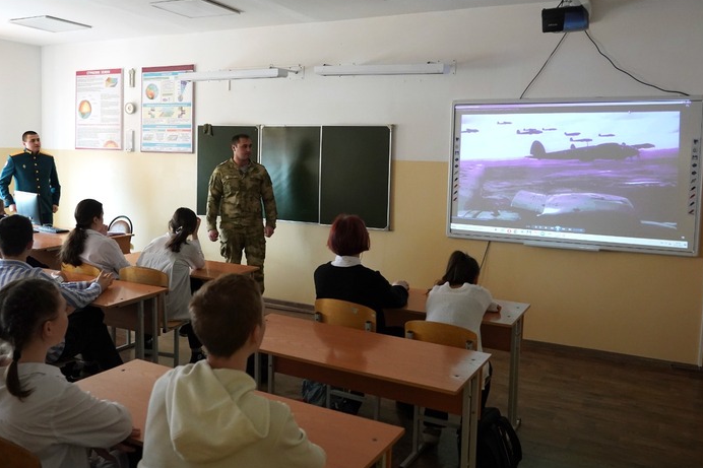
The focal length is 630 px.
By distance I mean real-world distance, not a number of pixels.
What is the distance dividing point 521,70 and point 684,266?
6.29ft

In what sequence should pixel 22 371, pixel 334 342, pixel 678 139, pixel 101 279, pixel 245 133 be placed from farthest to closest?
pixel 245 133, pixel 678 139, pixel 101 279, pixel 334 342, pixel 22 371

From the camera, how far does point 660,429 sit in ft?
12.0

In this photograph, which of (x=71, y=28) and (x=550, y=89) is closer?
(x=550, y=89)

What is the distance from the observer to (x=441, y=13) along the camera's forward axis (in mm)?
5337

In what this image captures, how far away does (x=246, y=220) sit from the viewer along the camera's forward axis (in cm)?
585

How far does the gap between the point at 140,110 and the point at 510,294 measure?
4.46 metres

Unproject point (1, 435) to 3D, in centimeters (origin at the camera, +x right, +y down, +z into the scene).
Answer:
(-97, 56, 172)

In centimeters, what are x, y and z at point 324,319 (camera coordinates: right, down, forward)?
(-14, 44, 323)

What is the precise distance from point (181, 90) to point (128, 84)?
0.81m

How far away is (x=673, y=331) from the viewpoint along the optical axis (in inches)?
187

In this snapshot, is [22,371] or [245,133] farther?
[245,133]

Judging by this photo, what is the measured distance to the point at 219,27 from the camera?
247 inches

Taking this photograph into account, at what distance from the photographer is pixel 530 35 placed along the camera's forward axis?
5.03 meters

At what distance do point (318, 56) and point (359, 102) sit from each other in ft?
2.05

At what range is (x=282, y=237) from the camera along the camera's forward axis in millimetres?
6281

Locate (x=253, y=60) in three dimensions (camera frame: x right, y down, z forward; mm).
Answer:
(-970, -1717, 6249)

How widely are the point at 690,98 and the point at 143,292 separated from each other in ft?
12.8

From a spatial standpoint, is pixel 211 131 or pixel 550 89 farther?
pixel 211 131

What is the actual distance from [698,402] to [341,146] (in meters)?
3.43

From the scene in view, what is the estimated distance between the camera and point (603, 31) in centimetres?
480

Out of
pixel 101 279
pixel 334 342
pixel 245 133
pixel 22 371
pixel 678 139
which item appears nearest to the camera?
pixel 22 371

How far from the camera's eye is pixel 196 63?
657 centimetres
